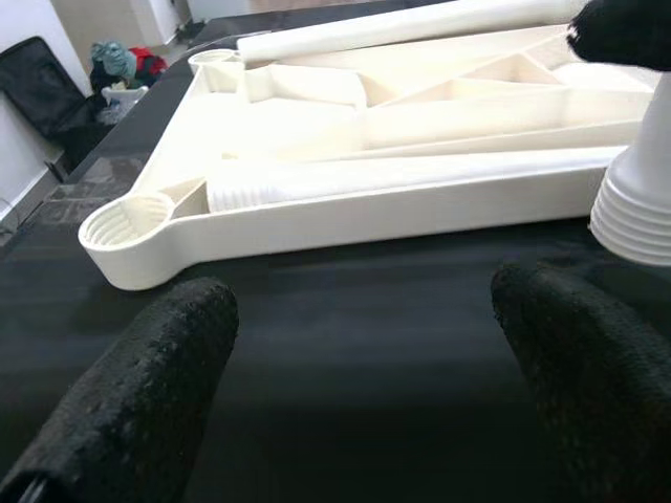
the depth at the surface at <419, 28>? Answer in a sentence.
From the lens, the surface at <419, 28> is about 439 mm away.
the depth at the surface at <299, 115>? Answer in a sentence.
From the lens, the surface at <299, 115> is about 385 mm away.
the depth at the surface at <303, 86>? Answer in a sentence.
From the lens, the surface at <303, 86> is about 425 mm away.
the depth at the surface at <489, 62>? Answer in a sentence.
From the lens, the surface at <489, 62> is about 373 mm away.
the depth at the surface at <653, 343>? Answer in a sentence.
From the lens, the surface at <653, 343> is about 63 mm away.
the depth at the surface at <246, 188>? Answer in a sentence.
From the lens, the surface at <246, 188> is about 229 mm away.
